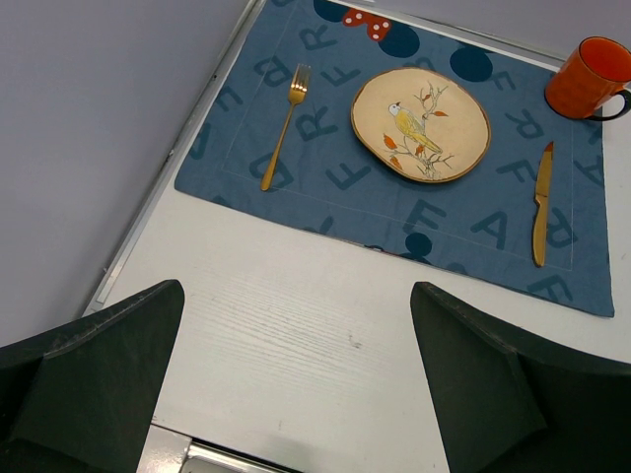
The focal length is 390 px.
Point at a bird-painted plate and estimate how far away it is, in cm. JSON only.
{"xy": [421, 123], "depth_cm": 56.0}
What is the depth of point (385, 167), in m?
0.532
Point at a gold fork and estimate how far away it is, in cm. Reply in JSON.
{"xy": [299, 86], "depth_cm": 56.9}
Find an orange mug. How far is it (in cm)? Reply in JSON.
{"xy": [595, 74], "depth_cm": 53.8}
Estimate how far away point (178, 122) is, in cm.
56.2
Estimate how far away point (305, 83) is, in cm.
57.3
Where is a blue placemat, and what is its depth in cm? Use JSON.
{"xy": [467, 226], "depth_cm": 50.8}
